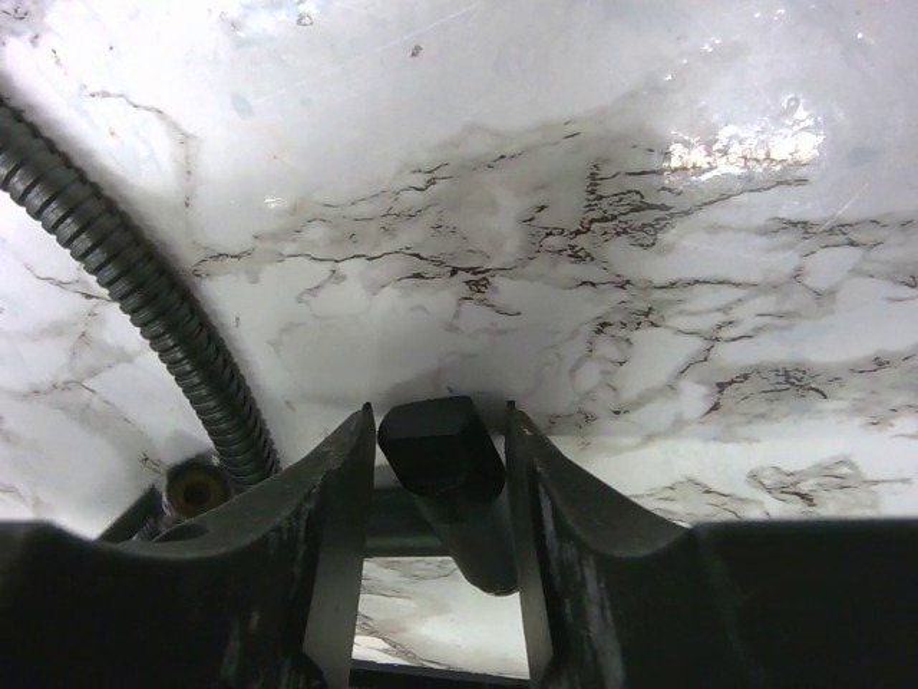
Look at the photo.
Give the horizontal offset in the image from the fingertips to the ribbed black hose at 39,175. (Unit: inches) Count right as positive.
-3.4

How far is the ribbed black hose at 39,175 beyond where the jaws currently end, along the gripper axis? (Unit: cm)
2.8

